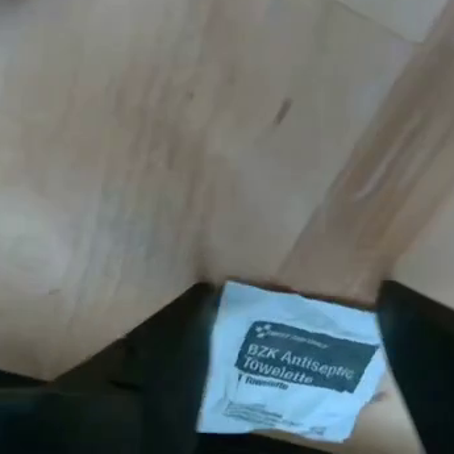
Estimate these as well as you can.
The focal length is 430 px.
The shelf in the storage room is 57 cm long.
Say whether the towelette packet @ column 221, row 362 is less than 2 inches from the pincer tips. yes
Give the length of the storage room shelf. 57 cm
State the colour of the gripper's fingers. The gripper's fingers are black.
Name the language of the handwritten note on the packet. The text is printed, not handwritten
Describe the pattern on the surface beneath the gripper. Wood grain
